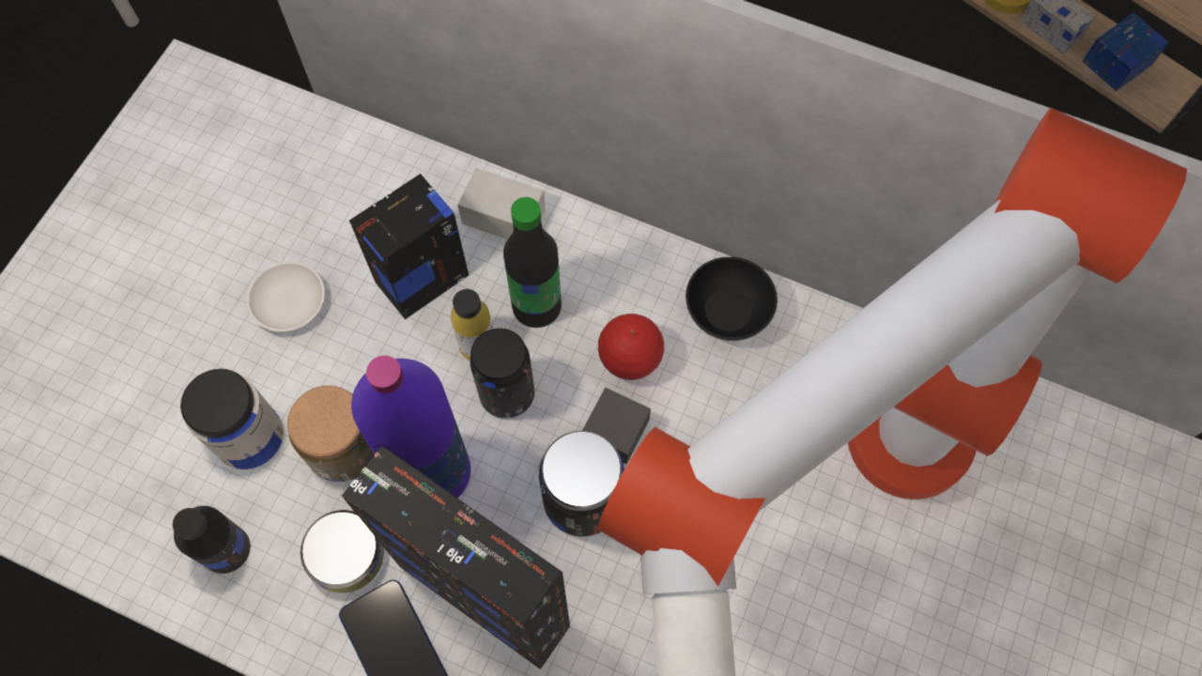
camera distance difference the spot at pixel x=950, y=67 vs the bottle at x=210, y=539 - 3.8 feet
the bowl at x=285, y=297 camera depth - 4.3 feet
distance from camera to the box at x=494, y=202 - 4.4 feet
the spot at pixel x=518, y=298 depth (from camera) - 4.1 feet
the bottle at x=210, y=539 distance from the bowl at x=285, y=297 - 1.1 feet
